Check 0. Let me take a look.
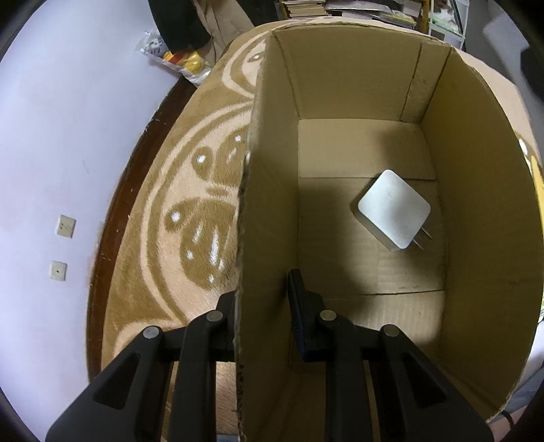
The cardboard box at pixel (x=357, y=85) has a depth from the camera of 5.5 in.
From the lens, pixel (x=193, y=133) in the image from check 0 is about 10.2 in away.
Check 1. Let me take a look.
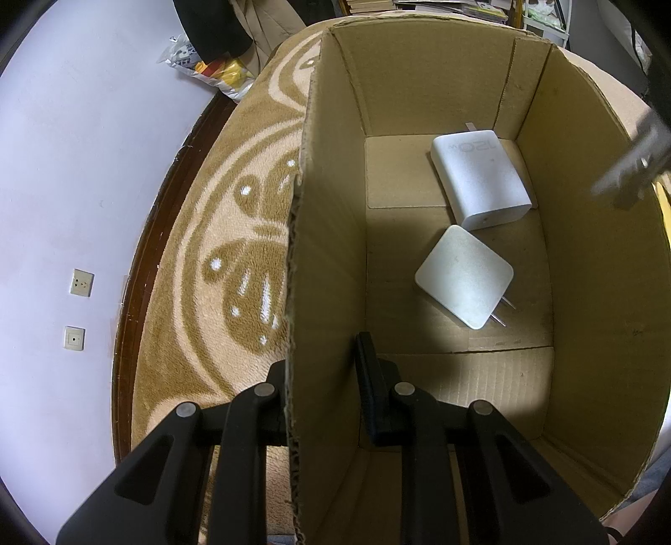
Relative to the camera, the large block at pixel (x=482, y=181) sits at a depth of 5.2 in.
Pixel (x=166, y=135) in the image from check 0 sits 38.7 in from the camera.
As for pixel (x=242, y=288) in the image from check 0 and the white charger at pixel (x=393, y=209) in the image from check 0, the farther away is the white charger at pixel (x=393, y=209) in the image from check 0.
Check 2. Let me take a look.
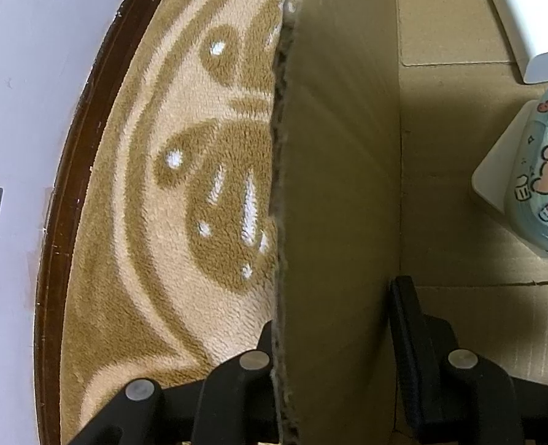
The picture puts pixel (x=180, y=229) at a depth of 8.8 in.
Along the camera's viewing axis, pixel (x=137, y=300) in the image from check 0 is 8.5 in out.
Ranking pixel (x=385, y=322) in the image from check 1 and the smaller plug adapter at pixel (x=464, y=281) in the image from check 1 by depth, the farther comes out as pixel (x=385, y=322) in the image from check 1.
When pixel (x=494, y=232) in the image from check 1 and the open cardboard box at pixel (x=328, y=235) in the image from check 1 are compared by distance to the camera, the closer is the open cardboard box at pixel (x=328, y=235) in the image from check 1.
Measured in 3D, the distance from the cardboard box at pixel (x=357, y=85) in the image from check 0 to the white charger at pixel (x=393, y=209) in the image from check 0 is 4.3 in.
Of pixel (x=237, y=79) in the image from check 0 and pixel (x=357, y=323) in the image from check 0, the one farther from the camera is pixel (x=237, y=79) in the image from check 0.
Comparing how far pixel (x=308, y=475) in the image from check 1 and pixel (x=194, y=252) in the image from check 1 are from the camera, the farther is pixel (x=194, y=252) in the image from check 1.
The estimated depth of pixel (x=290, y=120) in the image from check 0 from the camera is 6.1 in.
